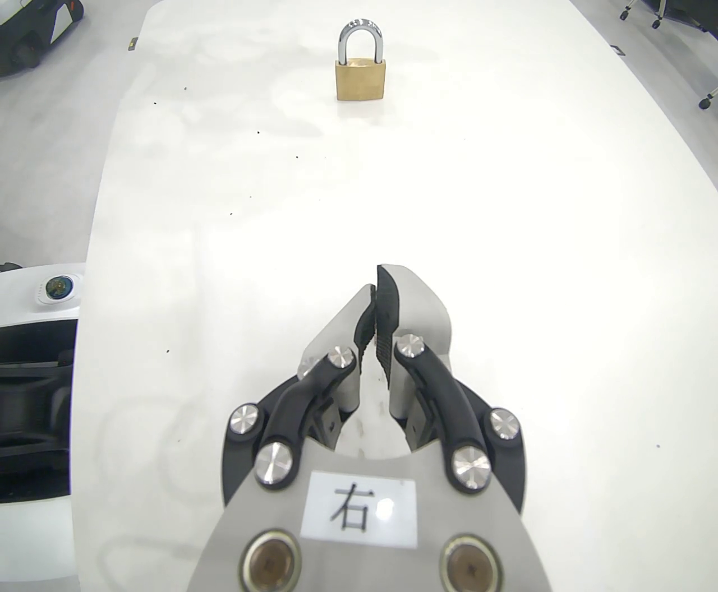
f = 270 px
In reality, the brass padlock is 0.04 meters wide.
